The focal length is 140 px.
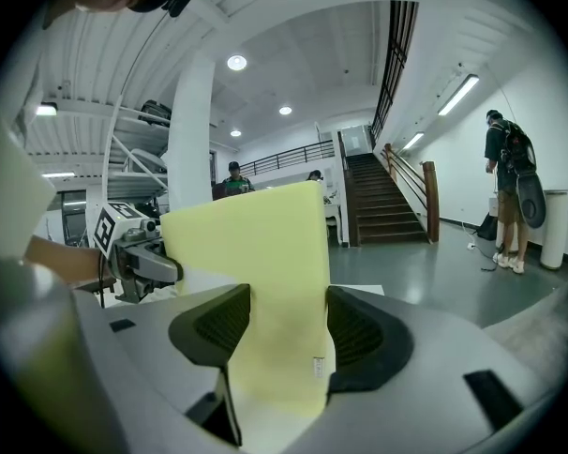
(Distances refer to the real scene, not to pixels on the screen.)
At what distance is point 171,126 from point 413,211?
3.657 meters

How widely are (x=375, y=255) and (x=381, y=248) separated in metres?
0.295

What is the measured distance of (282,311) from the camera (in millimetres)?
100

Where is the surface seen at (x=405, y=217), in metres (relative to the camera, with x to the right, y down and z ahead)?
(2.274, -0.148, 2.153)

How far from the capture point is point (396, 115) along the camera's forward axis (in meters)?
1.956

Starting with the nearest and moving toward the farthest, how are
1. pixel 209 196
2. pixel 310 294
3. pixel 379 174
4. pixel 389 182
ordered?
pixel 310 294 < pixel 209 196 < pixel 389 182 < pixel 379 174

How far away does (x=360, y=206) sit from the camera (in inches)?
113.21

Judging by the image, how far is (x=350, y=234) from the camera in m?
2.192

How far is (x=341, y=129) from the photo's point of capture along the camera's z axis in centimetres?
565.0

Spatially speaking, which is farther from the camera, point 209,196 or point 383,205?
point 383,205

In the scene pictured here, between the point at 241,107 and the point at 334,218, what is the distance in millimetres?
6085

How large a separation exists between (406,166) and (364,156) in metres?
3.099

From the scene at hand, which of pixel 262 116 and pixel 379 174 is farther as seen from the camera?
pixel 262 116

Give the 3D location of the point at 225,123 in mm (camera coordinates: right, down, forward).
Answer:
(-2895, -4953, 5589)

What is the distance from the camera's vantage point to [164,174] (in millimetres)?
889

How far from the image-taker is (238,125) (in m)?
5.902

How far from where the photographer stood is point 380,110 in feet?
9.517

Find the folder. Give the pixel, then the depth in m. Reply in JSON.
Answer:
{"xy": [267, 301], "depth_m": 0.102}
